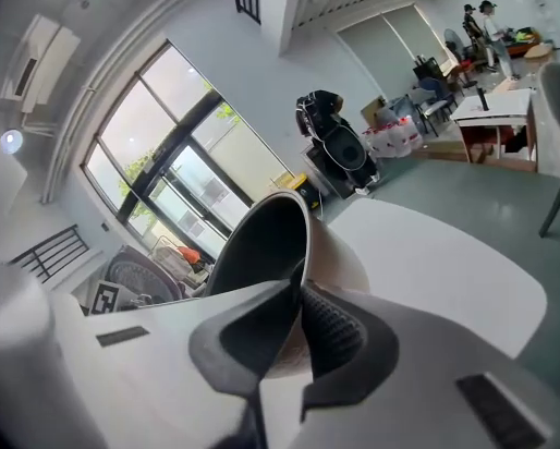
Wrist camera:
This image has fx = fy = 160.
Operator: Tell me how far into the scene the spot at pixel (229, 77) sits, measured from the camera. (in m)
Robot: about 2.05 m
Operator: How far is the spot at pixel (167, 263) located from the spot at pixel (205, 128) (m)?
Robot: about 2.70 m
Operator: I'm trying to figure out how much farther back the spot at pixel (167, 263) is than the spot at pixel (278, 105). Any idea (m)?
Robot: about 0.76 m
